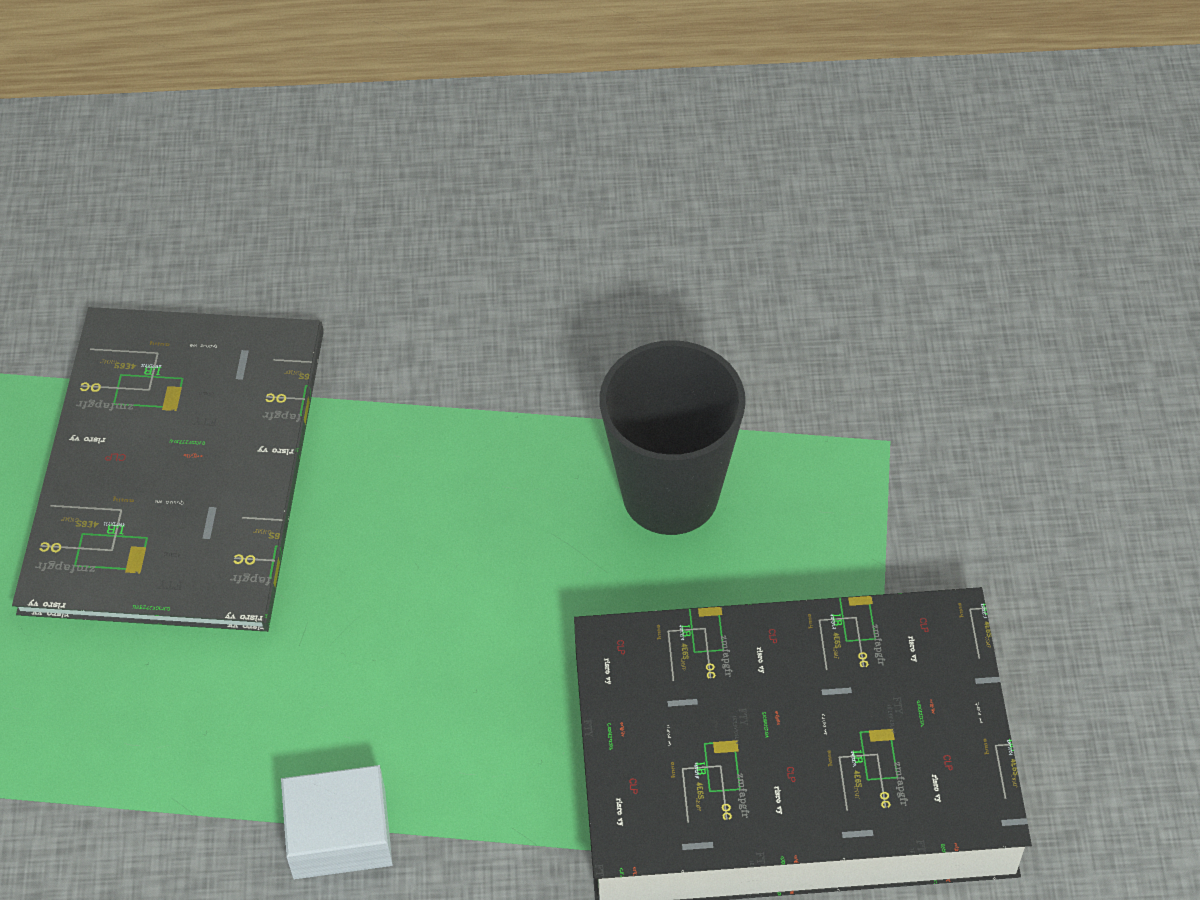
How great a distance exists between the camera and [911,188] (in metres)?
1.20

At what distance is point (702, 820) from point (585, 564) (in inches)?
6.18

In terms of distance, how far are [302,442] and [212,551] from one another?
0.246 ft

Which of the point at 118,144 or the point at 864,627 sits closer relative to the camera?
the point at 864,627

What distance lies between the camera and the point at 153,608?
3.459 feet

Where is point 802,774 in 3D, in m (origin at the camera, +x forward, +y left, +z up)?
(0.977, -0.086, -0.137)

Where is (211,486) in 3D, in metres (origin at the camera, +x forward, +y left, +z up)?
(1.090, 0.183, -0.017)

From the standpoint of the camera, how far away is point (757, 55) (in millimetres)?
2457

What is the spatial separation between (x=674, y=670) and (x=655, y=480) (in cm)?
8.7

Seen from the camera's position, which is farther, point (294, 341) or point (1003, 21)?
point (1003, 21)

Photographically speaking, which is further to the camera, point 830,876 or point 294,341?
point 294,341

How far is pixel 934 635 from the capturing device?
1.01 m

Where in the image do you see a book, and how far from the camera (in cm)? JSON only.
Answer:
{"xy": [172, 470], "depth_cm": 109.6}

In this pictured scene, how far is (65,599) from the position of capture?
1.06 meters

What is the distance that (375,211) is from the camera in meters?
1.20

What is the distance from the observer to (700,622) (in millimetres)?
1018

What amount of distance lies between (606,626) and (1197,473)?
0.30 m

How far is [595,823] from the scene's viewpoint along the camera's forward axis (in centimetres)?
96.6
